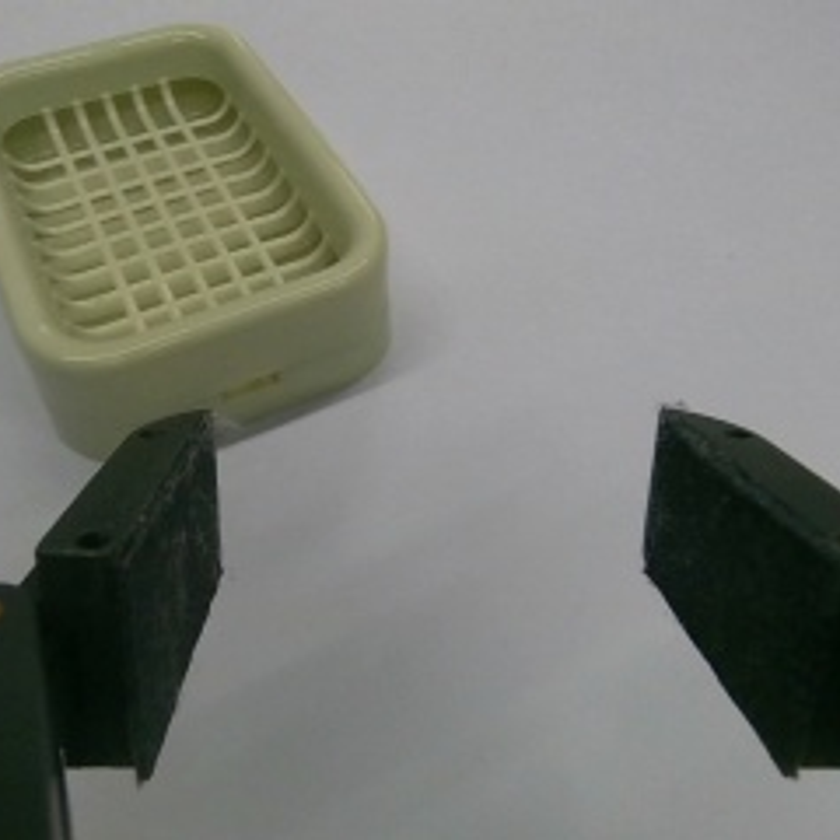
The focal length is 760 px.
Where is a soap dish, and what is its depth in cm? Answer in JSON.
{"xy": [180, 222], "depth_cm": 19.6}
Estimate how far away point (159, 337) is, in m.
0.153
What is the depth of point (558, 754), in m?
0.138
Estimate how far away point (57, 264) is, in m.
0.186
